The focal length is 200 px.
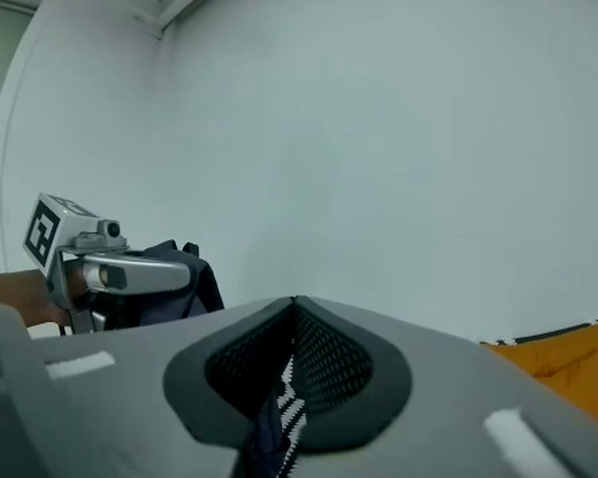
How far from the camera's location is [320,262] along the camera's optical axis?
91.9cm

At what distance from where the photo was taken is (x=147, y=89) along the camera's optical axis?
121.4cm

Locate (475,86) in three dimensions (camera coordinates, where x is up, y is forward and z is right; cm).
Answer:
(55.3, 49.0, 69.0)

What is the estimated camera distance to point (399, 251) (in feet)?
2.493

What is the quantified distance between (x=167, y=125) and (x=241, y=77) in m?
0.776

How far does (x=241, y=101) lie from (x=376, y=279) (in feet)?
3.806

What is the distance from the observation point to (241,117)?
97.6cm

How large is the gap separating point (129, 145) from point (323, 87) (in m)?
1.553

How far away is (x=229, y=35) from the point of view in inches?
36.05

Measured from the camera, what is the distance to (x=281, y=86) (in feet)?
2.761

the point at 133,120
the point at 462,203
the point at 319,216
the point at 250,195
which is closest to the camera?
the point at 462,203

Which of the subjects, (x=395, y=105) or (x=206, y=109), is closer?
(x=395, y=105)

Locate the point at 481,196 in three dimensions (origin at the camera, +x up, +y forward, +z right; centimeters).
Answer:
(12.8, 58.5, 67.3)

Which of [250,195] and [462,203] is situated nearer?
[462,203]

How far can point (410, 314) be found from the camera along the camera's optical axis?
2.571 feet

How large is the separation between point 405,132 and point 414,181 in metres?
0.200

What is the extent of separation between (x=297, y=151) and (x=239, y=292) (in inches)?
33.68

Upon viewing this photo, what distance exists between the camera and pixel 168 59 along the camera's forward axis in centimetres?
117.7

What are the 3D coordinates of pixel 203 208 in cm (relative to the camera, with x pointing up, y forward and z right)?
(17.8, 120.6, -60.5)

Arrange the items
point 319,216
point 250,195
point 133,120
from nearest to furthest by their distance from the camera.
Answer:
point 319,216 → point 250,195 → point 133,120

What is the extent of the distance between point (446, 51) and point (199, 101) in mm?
1449

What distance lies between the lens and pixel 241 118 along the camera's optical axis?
978mm

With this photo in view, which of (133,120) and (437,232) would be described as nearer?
(437,232)
